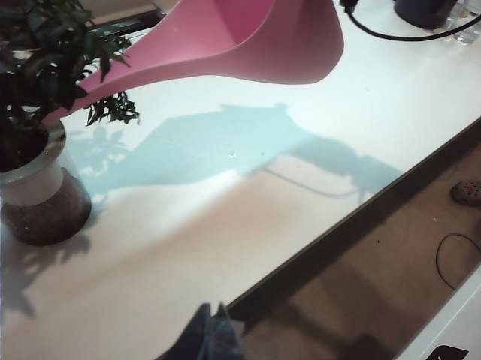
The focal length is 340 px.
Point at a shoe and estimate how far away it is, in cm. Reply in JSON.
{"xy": [467, 193], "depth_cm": 145.1}
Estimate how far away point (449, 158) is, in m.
1.623
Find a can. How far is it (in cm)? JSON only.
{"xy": [249, 45], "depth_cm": 32.3}
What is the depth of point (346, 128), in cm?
61.2
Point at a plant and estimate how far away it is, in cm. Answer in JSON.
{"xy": [37, 68], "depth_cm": 21.4}
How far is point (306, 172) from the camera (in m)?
0.541
